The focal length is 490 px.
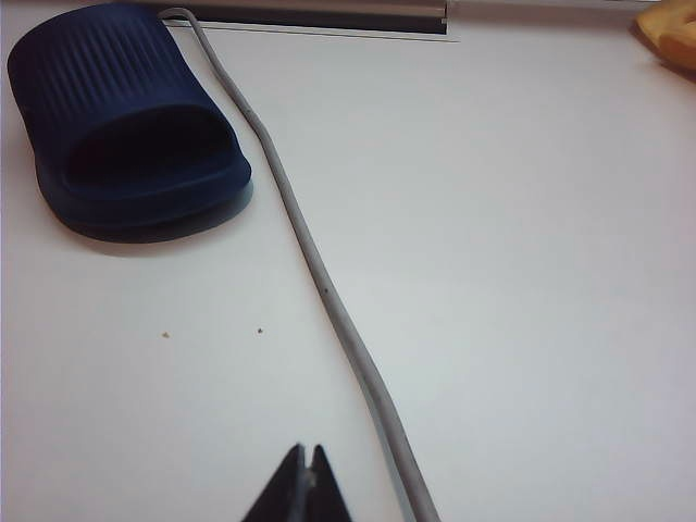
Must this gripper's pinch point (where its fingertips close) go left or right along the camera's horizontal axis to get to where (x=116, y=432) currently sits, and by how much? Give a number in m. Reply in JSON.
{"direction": "left", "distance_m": 0.083}

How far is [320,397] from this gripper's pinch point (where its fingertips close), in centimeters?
11.1

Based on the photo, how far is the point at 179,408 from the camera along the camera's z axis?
0.201m

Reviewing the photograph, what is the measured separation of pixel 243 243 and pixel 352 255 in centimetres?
6.1

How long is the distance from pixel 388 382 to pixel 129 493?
0.105 metres

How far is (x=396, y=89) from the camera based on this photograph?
0.411 m

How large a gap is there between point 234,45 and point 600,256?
15.06 inches

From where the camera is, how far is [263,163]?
33.0 centimetres

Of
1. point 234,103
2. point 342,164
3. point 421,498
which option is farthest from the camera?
point 234,103

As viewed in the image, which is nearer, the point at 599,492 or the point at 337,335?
the point at 599,492

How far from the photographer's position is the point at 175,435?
192 mm

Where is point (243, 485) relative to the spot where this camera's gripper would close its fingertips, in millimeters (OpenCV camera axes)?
(-31, 44, 83)

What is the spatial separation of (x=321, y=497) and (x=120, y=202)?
0.724 feet

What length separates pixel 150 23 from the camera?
30.4cm

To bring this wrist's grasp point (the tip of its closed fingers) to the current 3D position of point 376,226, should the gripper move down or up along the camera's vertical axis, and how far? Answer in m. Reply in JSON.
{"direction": "up", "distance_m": 0.056}

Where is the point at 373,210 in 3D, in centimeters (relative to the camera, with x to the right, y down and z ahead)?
(1.2, -2.9, 29.4)

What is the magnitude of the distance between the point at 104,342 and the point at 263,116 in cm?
21.3

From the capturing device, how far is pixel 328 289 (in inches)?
9.65

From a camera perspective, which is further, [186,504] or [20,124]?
[20,124]

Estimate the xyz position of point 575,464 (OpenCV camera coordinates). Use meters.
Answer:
(0.083, 0.077, 0.186)

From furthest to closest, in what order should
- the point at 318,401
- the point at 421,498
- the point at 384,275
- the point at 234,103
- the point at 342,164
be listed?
the point at 234,103 → the point at 342,164 → the point at 384,275 → the point at 318,401 → the point at 421,498

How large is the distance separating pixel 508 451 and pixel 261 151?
243mm

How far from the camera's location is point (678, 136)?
14.18 inches

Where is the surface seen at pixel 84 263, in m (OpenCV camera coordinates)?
(-0.141, 0.002, 0.259)

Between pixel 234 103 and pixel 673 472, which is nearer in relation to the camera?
pixel 673 472

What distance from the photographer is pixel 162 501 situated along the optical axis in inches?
6.88

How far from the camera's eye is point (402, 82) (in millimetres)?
422
